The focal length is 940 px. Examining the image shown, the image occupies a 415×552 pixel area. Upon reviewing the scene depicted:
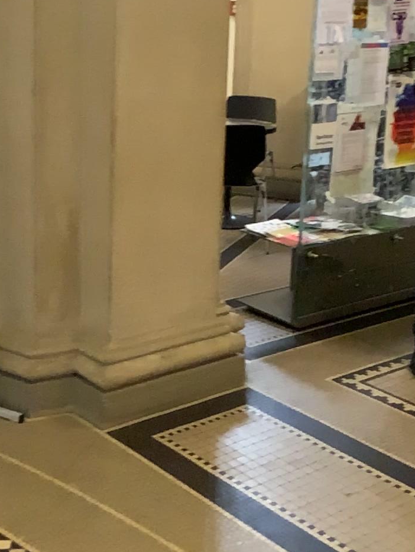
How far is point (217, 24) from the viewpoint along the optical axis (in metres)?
3.46

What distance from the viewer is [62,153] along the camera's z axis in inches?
134

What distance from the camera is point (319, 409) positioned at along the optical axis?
372cm

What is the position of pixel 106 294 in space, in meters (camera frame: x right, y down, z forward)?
(-0.37, 0.07, 3.49)

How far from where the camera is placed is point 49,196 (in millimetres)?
3455

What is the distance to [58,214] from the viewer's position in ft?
11.4

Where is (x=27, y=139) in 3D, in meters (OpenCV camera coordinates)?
(-0.66, -0.50, 3.40)

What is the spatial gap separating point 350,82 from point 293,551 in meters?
2.44

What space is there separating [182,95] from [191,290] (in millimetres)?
780

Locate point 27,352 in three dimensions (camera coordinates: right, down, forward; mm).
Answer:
(-691, 291, 3614)

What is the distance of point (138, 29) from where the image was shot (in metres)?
3.27

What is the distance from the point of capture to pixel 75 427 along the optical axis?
136 inches

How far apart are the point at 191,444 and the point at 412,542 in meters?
0.88

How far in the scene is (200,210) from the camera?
3.67 meters

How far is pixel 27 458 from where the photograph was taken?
126 inches

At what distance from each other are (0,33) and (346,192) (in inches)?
77.3
